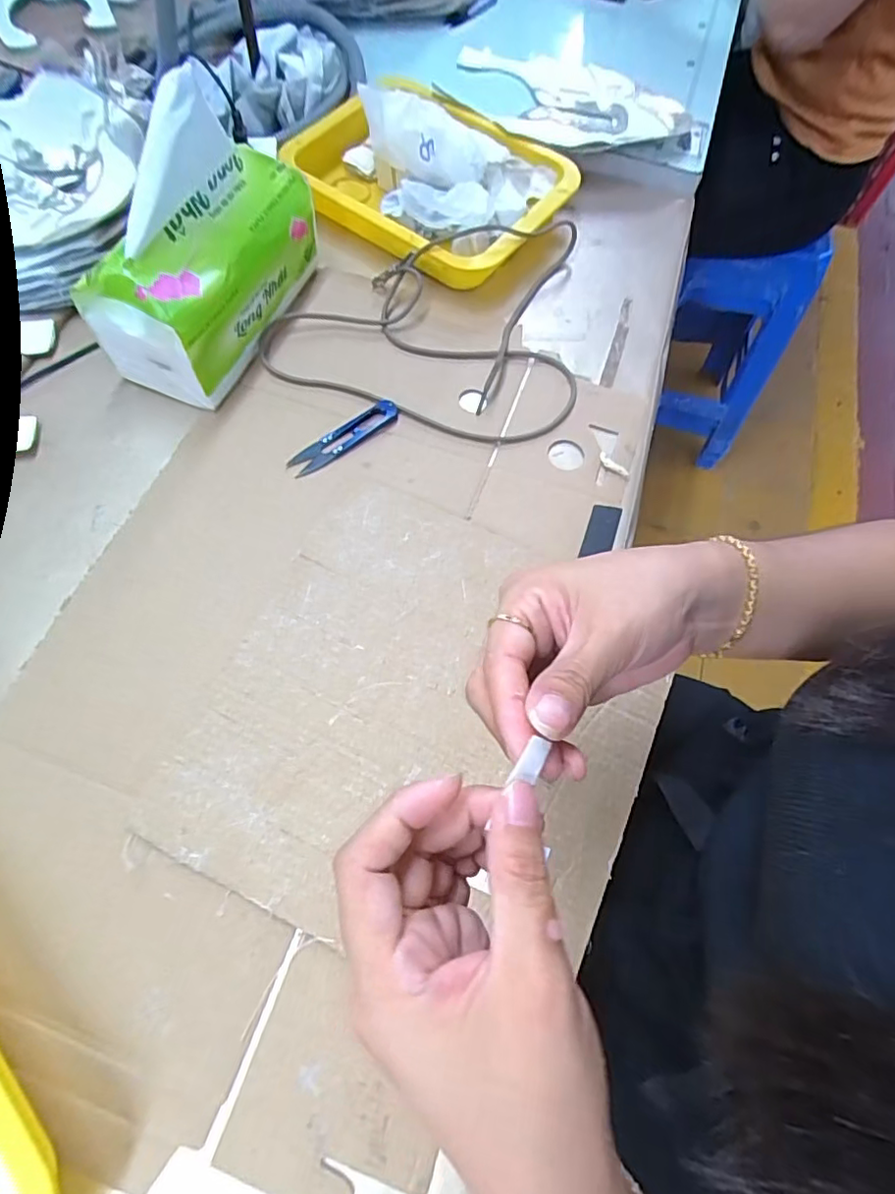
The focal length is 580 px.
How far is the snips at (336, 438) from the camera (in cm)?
47.5
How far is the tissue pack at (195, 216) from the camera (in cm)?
44.6
